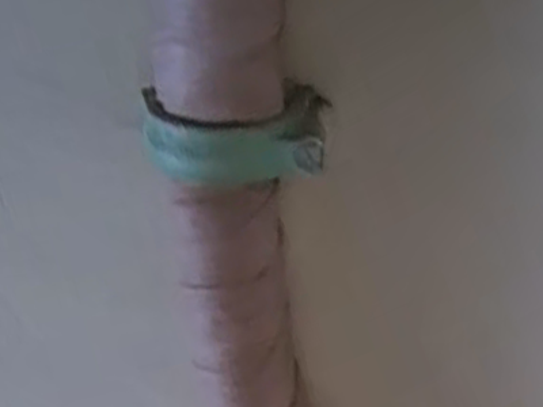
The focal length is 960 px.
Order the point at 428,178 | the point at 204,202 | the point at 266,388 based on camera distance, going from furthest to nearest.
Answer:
the point at 428,178, the point at 266,388, the point at 204,202

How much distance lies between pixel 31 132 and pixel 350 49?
10.6 cm

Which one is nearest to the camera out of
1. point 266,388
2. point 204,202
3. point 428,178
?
point 204,202

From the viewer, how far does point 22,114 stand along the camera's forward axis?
0.31 m

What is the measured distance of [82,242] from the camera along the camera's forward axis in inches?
12.49

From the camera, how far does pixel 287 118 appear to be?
27.6 cm

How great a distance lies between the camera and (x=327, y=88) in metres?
0.30

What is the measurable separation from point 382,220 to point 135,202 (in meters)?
0.11

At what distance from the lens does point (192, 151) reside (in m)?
0.27

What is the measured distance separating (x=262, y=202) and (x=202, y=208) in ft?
0.06

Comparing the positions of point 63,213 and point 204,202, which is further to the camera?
point 63,213

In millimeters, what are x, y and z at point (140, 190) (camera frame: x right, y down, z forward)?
(-39, -4, 288)

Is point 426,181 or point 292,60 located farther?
point 426,181

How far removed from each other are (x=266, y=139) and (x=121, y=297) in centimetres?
8.8

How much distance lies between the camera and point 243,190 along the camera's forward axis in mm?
271

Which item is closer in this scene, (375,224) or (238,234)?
(238,234)

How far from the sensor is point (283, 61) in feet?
0.88

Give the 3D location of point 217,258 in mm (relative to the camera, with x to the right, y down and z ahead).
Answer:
(-16, 16, 280)

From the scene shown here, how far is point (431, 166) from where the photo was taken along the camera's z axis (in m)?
0.35

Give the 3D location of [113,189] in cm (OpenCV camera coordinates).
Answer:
(-4.9, -0.4, 29.7)

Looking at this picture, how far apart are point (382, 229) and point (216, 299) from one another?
10.0cm

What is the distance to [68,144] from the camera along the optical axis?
30.8cm

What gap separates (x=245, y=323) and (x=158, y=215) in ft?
0.14
